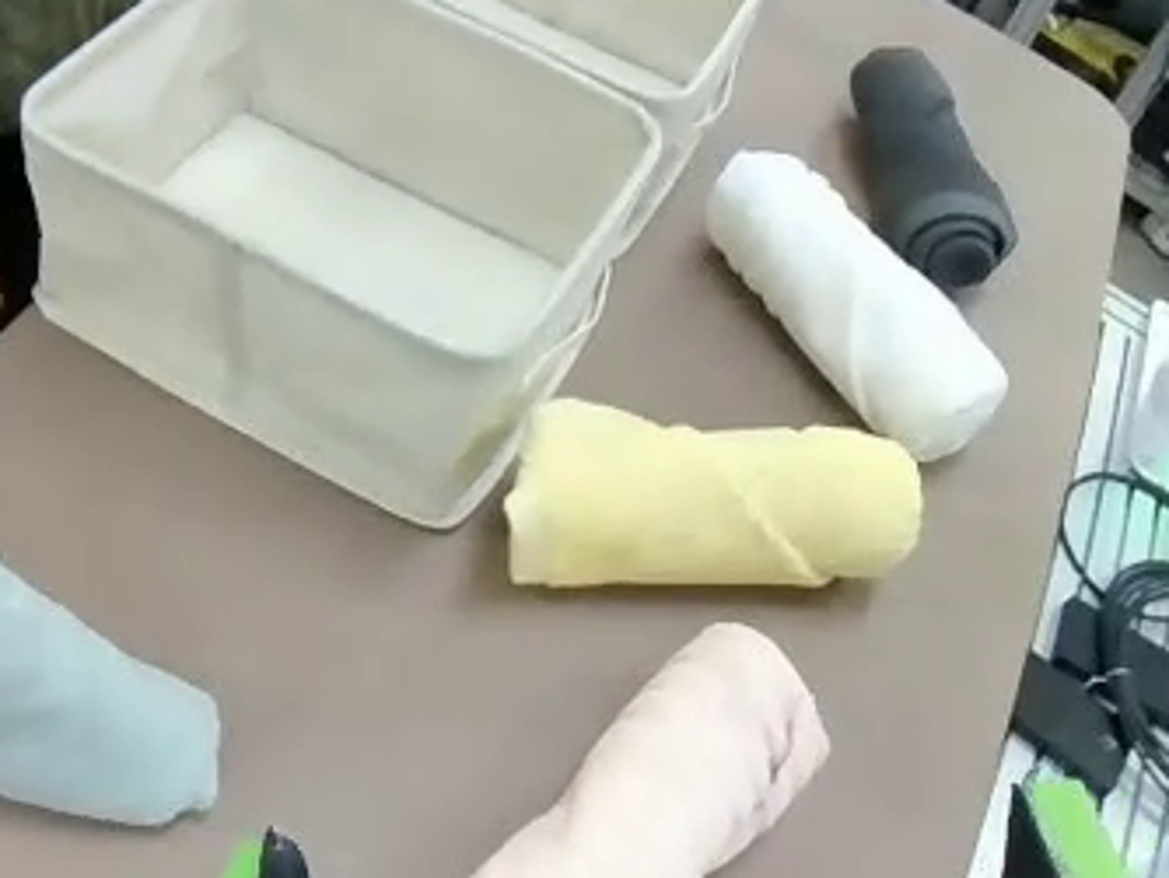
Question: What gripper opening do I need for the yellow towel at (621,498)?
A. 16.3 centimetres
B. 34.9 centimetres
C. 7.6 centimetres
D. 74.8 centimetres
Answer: C

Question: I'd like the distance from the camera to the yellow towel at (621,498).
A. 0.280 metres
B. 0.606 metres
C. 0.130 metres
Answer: B

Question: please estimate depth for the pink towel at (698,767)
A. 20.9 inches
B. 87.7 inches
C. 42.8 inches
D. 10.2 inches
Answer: A

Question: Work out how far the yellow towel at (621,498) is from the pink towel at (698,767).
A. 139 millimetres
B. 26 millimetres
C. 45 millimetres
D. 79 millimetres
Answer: A

